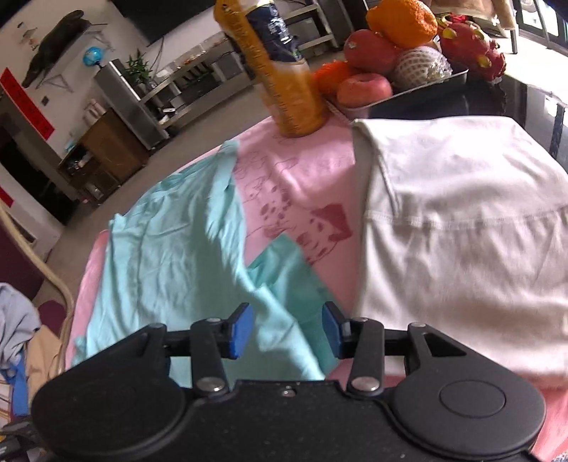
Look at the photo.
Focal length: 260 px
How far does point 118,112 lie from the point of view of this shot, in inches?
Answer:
67.1 inches.
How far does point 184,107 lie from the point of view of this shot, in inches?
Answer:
76.2 inches.
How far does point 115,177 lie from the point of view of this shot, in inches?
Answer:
78.2 inches.
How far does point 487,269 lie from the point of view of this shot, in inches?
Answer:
5.6 inches.
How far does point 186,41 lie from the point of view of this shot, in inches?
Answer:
62.2 inches.
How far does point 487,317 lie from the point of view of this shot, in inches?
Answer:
5.2 inches.
